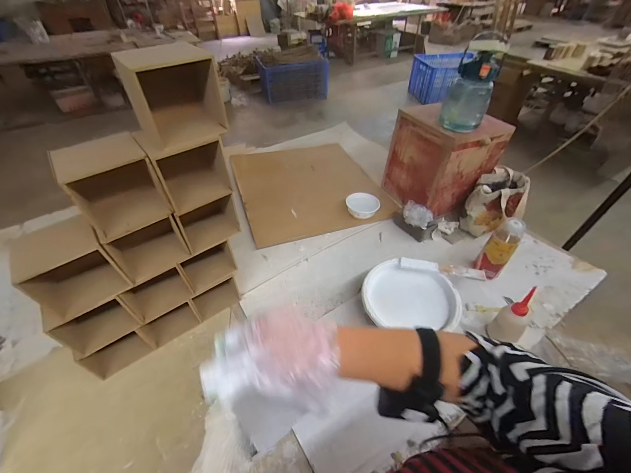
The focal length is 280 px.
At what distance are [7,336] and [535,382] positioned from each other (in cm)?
108.1

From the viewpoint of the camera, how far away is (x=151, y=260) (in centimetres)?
56.0

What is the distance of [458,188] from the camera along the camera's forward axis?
0.902m

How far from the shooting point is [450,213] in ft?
3.166

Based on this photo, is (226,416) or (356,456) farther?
(356,456)

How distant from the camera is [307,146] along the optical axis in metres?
1.354

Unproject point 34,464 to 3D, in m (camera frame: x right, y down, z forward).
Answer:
(-0.511, 0.416, 0.505)

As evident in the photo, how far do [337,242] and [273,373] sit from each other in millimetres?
635

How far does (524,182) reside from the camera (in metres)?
0.872

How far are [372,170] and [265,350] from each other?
1.033m

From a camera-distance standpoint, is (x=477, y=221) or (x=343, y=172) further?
(x=343, y=172)

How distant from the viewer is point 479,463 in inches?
9.61

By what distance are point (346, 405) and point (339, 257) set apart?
412 millimetres

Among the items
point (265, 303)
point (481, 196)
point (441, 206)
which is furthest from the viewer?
point (441, 206)

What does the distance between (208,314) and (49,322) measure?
306 mm

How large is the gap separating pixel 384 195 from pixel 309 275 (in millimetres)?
479

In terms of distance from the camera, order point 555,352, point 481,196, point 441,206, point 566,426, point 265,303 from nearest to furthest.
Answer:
point 566,426
point 265,303
point 481,196
point 441,206
point 555,352

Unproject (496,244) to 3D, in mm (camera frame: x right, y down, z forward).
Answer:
(483, 21, 740)

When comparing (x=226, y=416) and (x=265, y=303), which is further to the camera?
(x=265, y=303)

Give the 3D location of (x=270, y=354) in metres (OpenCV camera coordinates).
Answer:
(-0.046, 0.120, 0.283)

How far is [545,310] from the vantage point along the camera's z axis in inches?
28.15

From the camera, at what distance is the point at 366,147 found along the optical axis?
4.230 feet

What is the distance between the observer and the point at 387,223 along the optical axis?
3.142 feet
